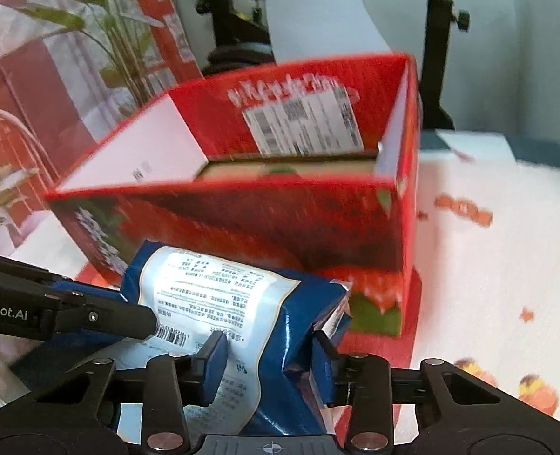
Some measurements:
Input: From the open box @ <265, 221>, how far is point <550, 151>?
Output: 38.7 cm
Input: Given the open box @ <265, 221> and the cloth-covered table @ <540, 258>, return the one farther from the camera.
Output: The cloth-covered table
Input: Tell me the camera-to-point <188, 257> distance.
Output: 18.9 cm
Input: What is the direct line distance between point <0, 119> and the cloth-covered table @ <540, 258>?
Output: 76.1 cm
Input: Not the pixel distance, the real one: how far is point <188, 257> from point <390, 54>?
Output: 26.5 cm
